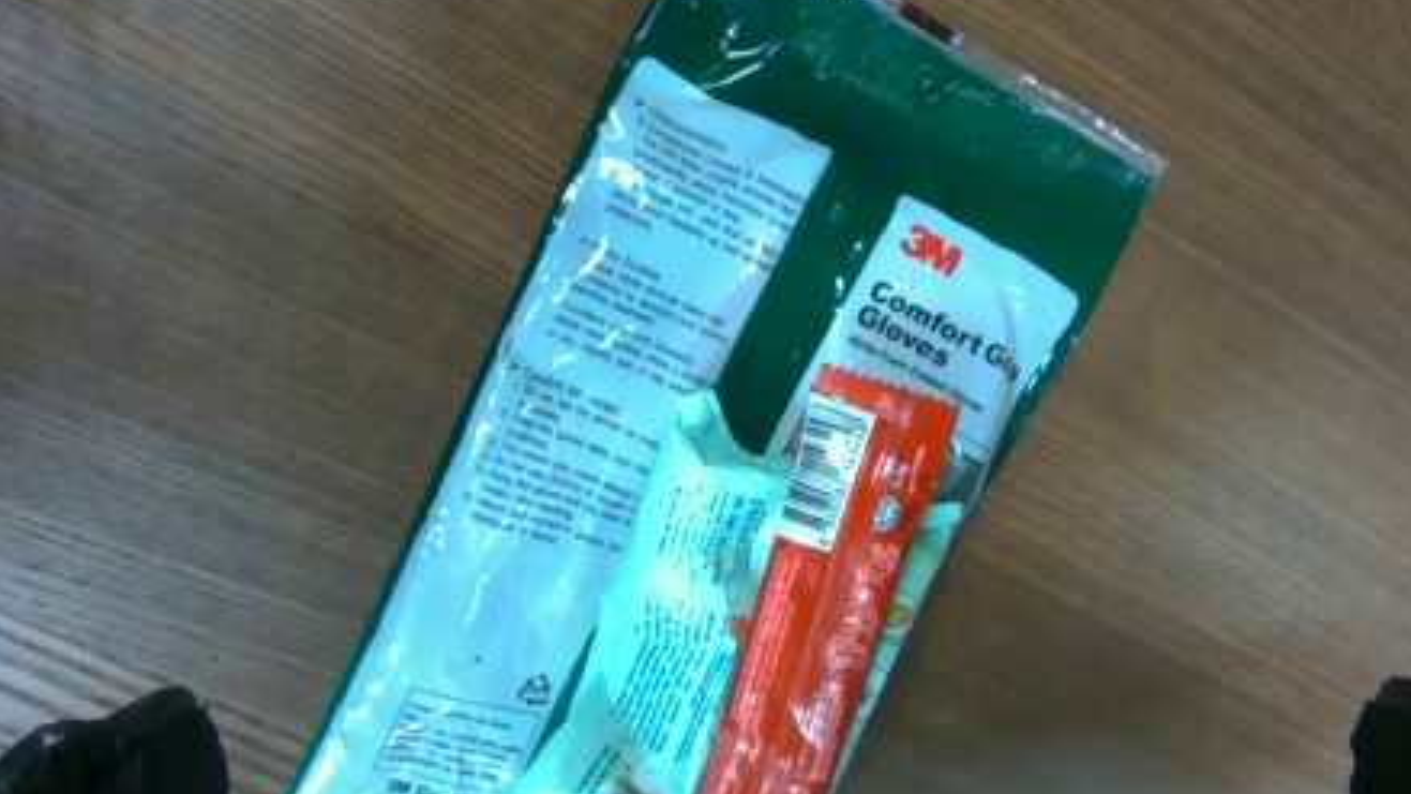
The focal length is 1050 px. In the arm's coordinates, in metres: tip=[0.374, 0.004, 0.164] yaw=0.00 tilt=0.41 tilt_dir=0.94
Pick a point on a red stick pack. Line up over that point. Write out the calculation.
Red stick pack: pixel (879, 425)
Going straight down, the gripper lands at: (642, 436)
Offset right in the picture ≈ 0.048 m
Offset up in the picture ≈ 0.008 m
Picture right, in the arm's axes = (cos(yaw), sin(yaw)) = (cos(0.00), sin(0.00)) = (1.000, 0.000)
Picture up, in the arm's axes = (-sin(yaw), cos(yaw)) = (0.000, 1.000)
Move = offset right · picture right + offset up · picture up = 0.048 · (1.000, 0.000) + 0.008 · (0.000, 1.000) = (0.048, 0.008) m
Goal = tip + move = (0.374, 0.004) + (0.048, 0.008) = (0.422, 0.012) m
Distance to move = √(0.048² + 0.008²) = 0.049 m
Lined up before the move (within 0.02 m)? 0.049 ≥ 0.02, so no
